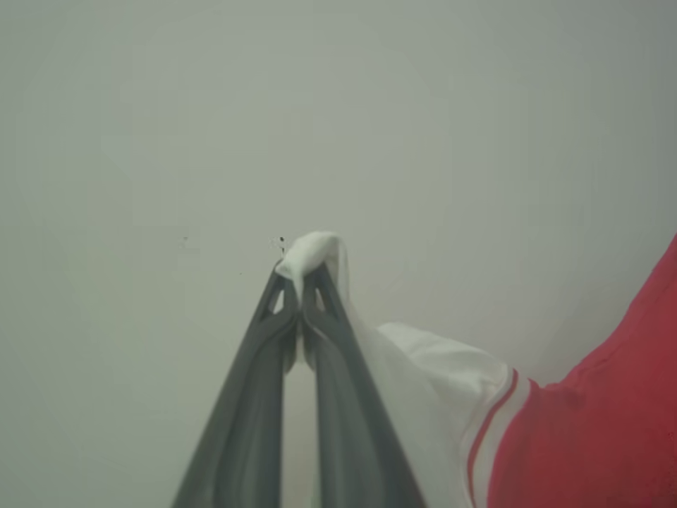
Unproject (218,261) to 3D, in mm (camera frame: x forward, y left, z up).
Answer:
(360, 128, -8)

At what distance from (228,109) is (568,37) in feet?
1.280

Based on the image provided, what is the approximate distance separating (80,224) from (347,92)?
31.8 cm

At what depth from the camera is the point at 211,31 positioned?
13.73 inches

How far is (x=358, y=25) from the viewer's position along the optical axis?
1.226ft

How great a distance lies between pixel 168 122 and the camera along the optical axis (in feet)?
1.151

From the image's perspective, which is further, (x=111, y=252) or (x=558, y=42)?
(x=558, y=42)

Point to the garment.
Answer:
(637, 394)

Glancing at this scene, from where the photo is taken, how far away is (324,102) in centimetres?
37.1

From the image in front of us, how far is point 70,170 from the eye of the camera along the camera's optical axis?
334 mm

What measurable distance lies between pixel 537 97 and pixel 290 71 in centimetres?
27.3

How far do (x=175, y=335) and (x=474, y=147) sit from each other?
383mm

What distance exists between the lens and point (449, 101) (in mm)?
382

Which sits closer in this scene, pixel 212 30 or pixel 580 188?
pixel 212 30

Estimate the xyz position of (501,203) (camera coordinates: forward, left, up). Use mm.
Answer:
(388, -179, 56)

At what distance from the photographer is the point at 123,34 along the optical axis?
33.8 centimetres

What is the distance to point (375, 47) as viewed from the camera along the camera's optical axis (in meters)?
0.377
